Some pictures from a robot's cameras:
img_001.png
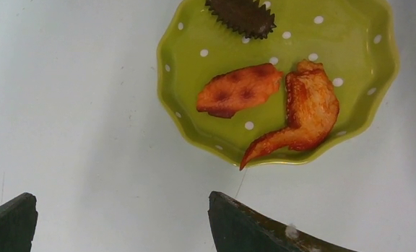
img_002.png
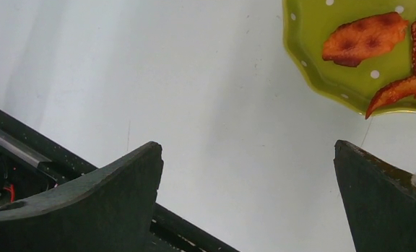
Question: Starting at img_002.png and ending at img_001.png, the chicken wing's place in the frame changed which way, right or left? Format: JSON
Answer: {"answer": "left"}

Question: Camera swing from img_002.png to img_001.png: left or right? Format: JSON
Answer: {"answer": "right"}

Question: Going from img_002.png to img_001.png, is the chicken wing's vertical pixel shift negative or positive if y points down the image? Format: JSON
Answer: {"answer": "positive"}

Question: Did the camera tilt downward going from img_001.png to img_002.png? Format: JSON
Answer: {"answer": "yes"}

